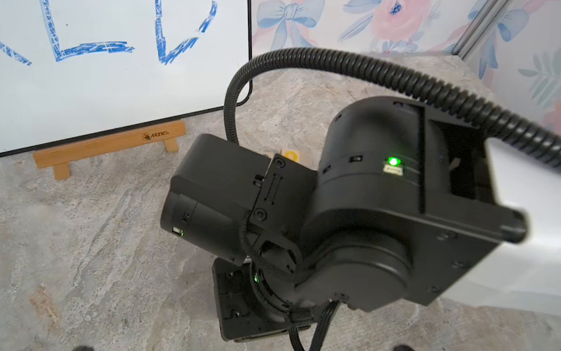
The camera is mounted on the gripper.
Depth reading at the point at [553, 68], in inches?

The depth is 28.8 inches.

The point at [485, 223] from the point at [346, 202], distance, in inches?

About 1.8 inches, straight-line.

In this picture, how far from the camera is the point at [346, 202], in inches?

About 4.7 inches.

